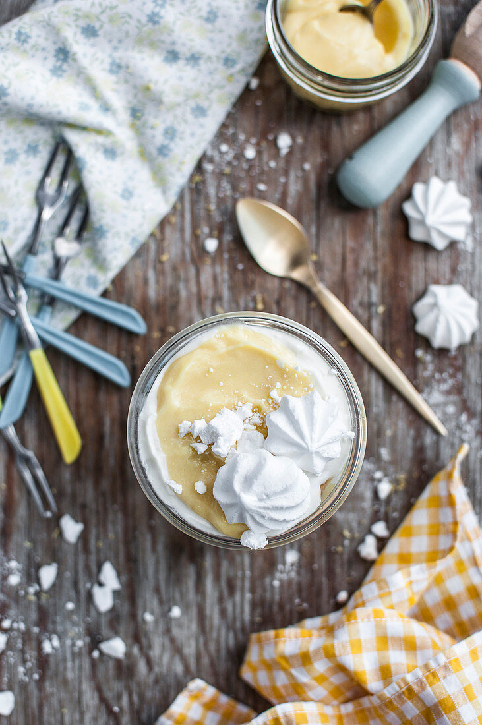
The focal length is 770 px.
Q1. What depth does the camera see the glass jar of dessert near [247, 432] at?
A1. Approximately 27.6 cm.

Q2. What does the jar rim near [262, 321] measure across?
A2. Approximately 9.5 cm.

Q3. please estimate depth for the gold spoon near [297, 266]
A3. Approximately 35.1 cm.

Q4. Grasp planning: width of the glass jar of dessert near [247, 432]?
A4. Approximately 8.8 cm.

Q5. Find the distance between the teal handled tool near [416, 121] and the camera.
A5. Approximately 34.0 cm.

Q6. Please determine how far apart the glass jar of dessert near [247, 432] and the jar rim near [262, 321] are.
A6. Approximately 5.2 cm.

